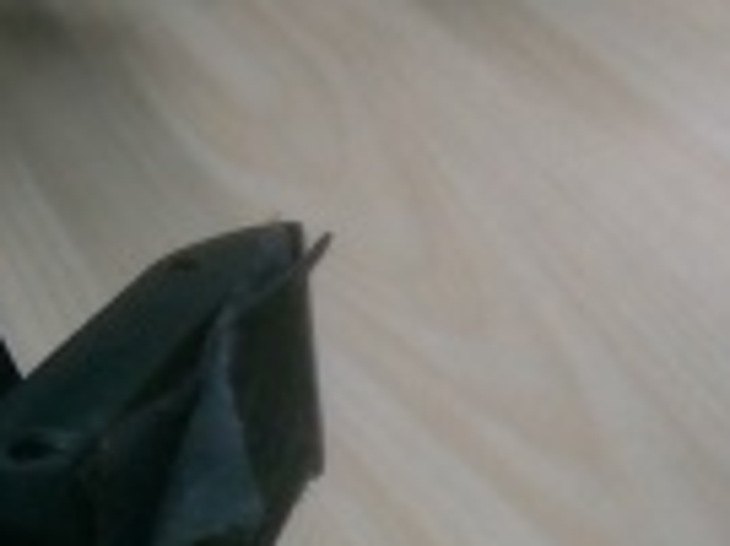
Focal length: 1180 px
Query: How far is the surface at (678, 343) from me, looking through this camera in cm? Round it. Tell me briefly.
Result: 17 cm from the camera.
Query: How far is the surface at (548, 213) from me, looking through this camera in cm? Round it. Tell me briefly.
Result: 19 cm from the camera.
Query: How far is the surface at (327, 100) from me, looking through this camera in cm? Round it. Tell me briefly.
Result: 23 cm from the camera.
